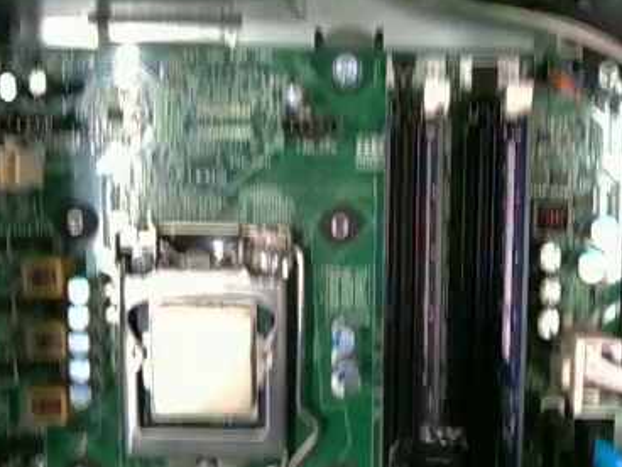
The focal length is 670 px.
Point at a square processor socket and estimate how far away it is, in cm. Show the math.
Pixel: (203, 344)
Edges: (201, 303), (201, 420)
Span in pixels = 420 - 303 = 117 px
Physical span ~ 3.4 cm
Distance from the camera = focal length * physical span / span in pixels = 670 * 3.4 / 117 = 19.5 cm
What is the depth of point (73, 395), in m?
0.186
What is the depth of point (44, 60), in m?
0.188
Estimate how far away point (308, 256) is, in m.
0.192
